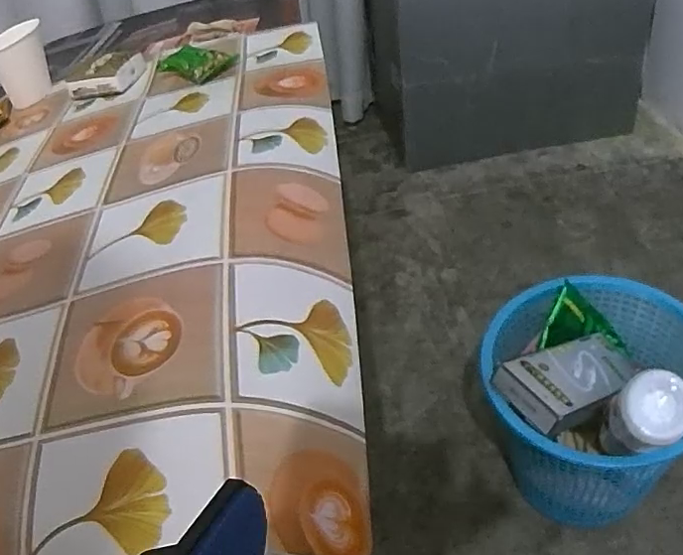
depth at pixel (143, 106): 20.5in
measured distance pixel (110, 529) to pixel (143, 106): 15.9in
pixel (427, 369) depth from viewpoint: 34.2in
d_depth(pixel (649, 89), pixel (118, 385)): 42.3in
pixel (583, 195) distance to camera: 45.3in
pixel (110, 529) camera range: 8.4in
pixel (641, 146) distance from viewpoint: 50.5in
